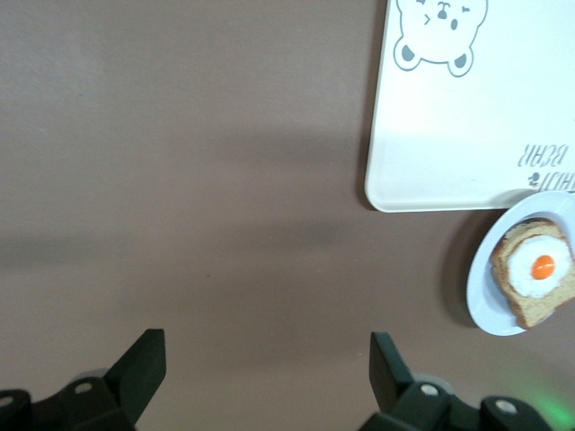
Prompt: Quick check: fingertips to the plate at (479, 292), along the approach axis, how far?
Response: Around 29.7 centimetres to go.

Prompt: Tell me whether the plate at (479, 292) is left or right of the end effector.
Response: Confirmed: right.

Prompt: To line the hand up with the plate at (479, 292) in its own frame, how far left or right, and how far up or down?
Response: Move 26.4 centimetres right and 6.2 centimetres down.

